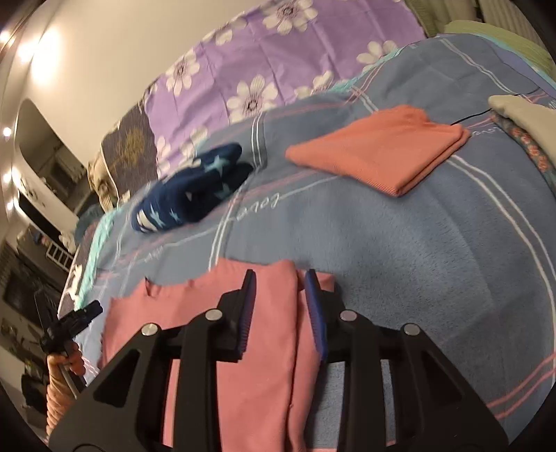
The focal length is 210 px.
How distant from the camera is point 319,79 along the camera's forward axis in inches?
26.54

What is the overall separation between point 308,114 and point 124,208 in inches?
31.89

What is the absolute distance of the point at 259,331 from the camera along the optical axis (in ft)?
0.534

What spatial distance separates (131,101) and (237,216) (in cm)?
127.7

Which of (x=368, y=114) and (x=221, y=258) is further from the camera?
(x=368, y=114)

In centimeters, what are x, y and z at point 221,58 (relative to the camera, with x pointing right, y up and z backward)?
(-25.2, 72.0, -73.0)

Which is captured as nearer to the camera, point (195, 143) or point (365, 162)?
point (365, 162)

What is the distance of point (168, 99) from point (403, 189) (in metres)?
1.144

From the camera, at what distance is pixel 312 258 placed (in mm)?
188

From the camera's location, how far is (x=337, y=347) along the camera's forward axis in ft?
0.214

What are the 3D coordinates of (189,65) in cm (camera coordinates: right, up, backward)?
(-43.0, 75.4, -77.3)

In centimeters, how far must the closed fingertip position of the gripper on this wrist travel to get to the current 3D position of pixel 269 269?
7.1

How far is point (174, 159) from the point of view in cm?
93.3

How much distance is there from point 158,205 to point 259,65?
72.3cm

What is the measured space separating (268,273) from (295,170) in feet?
0.651

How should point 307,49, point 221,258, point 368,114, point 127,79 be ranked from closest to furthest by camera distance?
1. point 221,258
2. point 368,114
3. point 307,49
4. point 127,79

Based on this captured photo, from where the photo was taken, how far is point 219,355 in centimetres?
6.5

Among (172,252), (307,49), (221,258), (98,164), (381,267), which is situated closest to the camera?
(381,267)

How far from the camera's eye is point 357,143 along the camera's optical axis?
250 mm

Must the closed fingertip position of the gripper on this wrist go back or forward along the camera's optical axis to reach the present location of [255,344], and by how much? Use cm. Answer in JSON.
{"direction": "forward", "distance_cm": 2.8}

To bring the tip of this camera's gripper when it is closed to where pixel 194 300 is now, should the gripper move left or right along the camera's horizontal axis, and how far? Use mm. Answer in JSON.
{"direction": "left", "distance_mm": 100}

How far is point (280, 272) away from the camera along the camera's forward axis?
7.42 inches

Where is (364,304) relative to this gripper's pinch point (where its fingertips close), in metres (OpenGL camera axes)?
(0.061, -0.024, -0.010)

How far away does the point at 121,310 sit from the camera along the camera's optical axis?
0.301m

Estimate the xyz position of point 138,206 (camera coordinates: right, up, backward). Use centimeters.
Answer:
(-37.8, 4.1, -49.3)

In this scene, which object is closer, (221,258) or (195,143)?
(221,258)

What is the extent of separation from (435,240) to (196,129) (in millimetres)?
998
